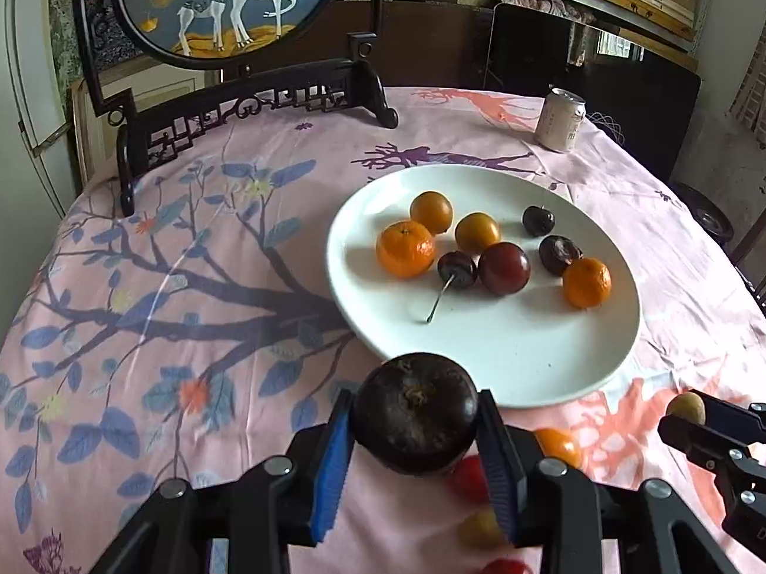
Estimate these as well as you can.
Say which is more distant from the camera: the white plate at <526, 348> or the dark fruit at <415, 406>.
The white plate.
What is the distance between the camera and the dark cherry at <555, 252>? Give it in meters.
0.290 meters.
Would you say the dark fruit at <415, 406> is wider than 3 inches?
No.
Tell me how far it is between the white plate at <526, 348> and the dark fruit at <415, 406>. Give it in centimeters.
16.5 centimeters.
